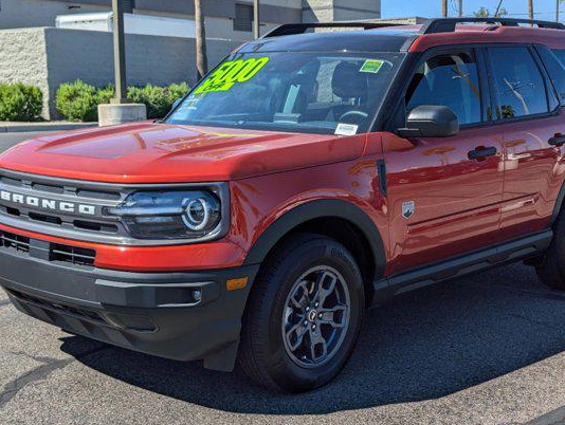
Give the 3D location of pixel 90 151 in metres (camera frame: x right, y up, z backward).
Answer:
(-0.97, 0.31, -4.27)

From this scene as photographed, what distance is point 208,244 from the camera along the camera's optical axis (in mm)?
3824

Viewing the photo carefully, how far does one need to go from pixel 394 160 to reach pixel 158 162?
1402mm

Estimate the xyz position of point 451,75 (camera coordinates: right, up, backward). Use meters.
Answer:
(1.06, 0.86, -5.29)

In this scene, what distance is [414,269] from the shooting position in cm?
494

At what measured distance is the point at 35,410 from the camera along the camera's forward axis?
13.5 ft

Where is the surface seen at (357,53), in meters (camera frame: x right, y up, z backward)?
(0.46, 0.98, -5.18)

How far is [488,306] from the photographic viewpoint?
599 cm

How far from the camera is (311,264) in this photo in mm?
4225

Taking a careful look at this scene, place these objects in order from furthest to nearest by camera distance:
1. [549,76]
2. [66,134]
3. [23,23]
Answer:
1. [23,23]
2. [549,76]
3. [66,134]

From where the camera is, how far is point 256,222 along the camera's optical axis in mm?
3939

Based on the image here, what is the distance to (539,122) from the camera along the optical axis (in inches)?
229

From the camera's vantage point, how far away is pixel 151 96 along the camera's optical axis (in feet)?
95.1

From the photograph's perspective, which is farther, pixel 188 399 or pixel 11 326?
pixel 11 326

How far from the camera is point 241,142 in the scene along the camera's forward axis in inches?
173

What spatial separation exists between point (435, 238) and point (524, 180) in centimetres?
102

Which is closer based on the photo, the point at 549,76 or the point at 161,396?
the point at 161,396

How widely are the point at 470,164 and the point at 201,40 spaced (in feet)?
90.6

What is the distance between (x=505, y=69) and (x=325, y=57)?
132cm

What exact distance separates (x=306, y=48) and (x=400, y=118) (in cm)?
95

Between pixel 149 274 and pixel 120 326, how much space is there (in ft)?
1.03

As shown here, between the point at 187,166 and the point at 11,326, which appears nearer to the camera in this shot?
the point at 187,166

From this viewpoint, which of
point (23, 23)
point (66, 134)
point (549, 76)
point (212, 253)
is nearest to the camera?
point (212, 253)
